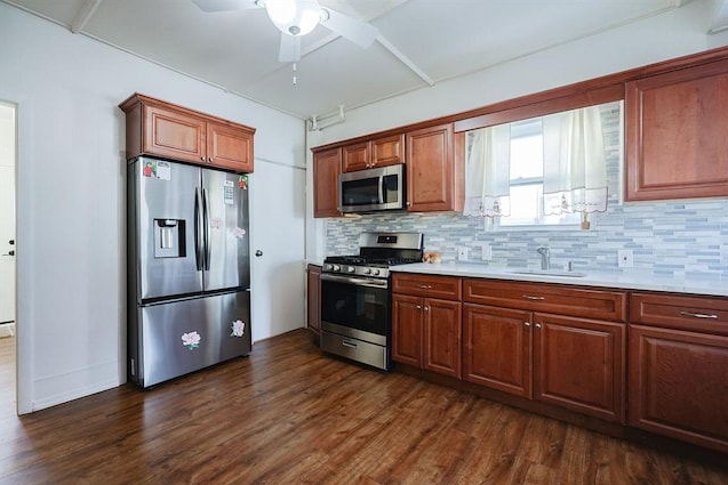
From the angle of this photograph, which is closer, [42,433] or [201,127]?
[42,433]

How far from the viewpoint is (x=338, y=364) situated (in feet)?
10.2

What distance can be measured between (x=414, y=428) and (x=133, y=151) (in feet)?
9.56

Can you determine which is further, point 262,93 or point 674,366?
point 262,93

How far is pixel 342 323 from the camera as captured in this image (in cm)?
320

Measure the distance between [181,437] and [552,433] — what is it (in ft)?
7.35

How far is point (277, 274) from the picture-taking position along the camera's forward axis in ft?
13.3

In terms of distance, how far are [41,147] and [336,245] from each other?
2.81 meters

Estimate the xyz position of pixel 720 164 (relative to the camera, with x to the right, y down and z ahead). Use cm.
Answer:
(201, -44, 186)

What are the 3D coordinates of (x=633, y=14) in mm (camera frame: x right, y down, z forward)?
(1858, -1575, 2280)

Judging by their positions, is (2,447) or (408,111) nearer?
(2,447)

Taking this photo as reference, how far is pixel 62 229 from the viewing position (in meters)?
2.42

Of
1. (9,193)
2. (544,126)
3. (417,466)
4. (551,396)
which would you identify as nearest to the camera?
(417,466)

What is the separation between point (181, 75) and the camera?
10.3 feet

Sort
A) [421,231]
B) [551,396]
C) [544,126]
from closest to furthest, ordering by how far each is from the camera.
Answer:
[551,396] → [544,126] → [421,231]

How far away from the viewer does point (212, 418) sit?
219cm

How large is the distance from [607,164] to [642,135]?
0.35 metres

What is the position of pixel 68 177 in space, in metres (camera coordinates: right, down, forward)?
(-2.19, -0.48, 2.46)

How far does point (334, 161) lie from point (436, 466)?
3.01 metres

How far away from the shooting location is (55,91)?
2.40m

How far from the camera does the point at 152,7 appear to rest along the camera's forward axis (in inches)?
87.3

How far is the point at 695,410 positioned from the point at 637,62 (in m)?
2.26

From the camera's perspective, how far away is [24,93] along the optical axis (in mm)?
2276
